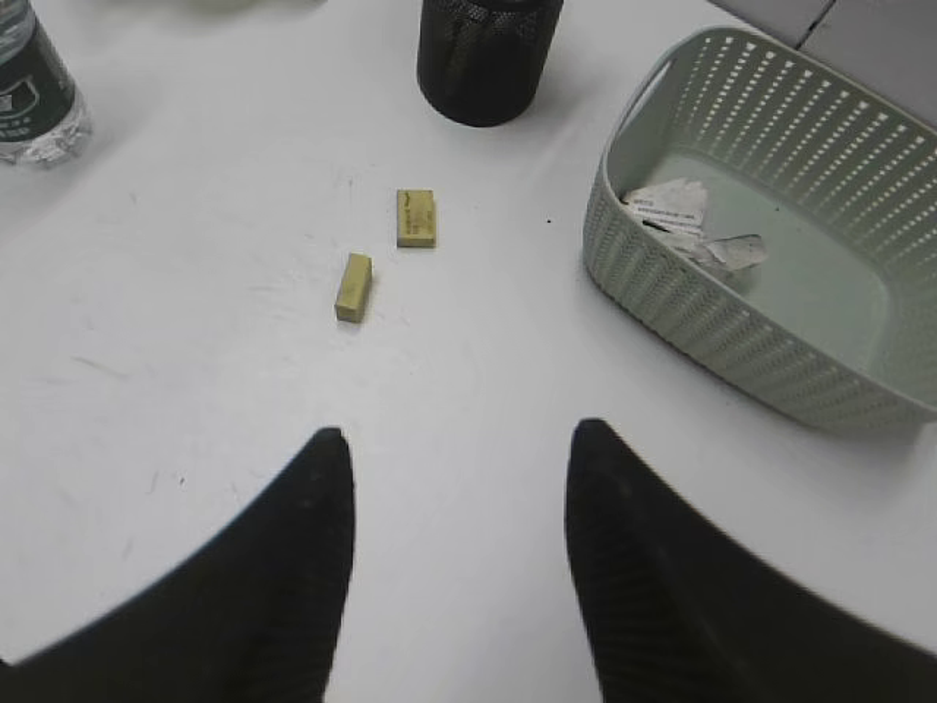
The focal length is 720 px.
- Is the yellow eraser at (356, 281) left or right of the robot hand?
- The answer is left.
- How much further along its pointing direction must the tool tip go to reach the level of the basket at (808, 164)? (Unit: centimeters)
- 31.9 centimeters from the fingertips.
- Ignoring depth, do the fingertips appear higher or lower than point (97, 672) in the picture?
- The fingertips are higher in the picture.
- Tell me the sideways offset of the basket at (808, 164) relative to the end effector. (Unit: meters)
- 0.208 meters right.
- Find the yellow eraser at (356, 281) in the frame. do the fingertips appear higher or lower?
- The fingertips are lower in the frame.
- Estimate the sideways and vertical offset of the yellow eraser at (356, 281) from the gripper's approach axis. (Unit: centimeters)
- Shift 5.2 centimeters left and 6.2 centimeters down.
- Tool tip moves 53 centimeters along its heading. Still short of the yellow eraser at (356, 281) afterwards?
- No
